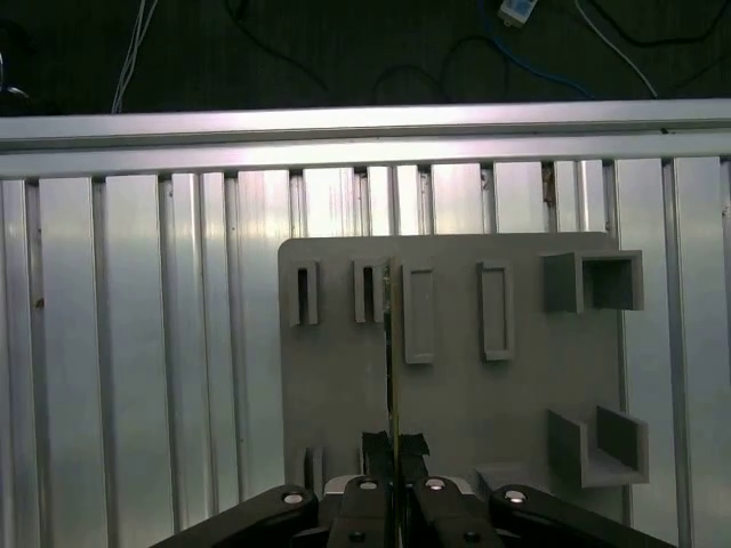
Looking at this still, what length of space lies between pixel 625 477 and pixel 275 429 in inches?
7.70

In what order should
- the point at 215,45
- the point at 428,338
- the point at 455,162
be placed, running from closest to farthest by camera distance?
the point at 428,338, the point at 455,162, the point at 215,45

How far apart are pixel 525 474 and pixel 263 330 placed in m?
0.18

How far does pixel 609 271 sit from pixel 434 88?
0.97m

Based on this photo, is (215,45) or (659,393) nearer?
(659,393)

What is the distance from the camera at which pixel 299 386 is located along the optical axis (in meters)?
0.27

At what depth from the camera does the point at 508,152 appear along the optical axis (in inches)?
11.02

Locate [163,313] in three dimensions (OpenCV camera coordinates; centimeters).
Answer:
(-12.1, 2.0, 27.1)

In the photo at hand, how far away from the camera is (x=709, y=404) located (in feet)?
0.94

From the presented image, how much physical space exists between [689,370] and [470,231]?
0.17 meters

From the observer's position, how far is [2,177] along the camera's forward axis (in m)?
0.27

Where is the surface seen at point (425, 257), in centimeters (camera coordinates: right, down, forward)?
(3.6, -1.3, 26.8)

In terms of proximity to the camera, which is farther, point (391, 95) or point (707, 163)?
point (391, 95)

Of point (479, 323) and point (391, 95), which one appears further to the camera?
point (391, 95)

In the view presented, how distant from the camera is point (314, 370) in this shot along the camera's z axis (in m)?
0.27

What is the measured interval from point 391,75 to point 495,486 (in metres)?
1.05

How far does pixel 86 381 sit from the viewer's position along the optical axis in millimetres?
268

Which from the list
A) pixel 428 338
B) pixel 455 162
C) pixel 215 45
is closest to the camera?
pixel 428 338

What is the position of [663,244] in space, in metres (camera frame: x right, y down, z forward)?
(0.190, -0.022, 0.285)

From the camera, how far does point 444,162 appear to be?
0.919ft

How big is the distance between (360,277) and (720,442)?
0.836 ft

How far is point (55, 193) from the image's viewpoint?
26.7cm

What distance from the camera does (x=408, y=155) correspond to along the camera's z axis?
0.910 feet
